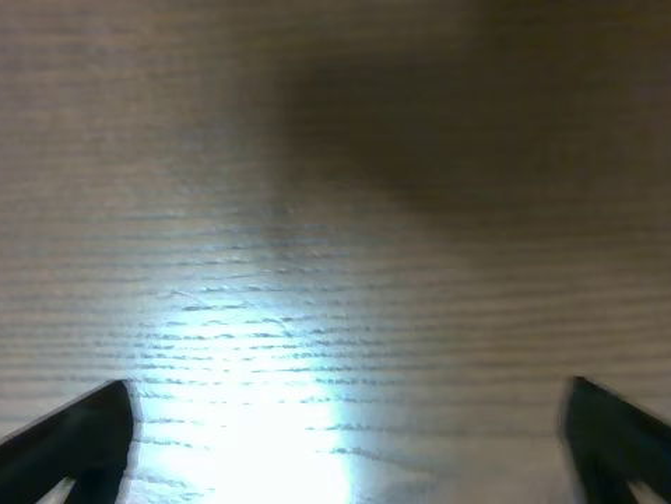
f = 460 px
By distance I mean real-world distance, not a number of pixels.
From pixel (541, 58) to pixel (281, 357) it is 13.7 cm.
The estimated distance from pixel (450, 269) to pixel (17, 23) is 16.7 cm.
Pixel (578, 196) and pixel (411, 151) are 6.1 cm apart.
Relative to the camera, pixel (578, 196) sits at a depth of 15.6 cm.
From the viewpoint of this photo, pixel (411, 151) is 15.5 cm away.
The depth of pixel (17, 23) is 14.9 cm.
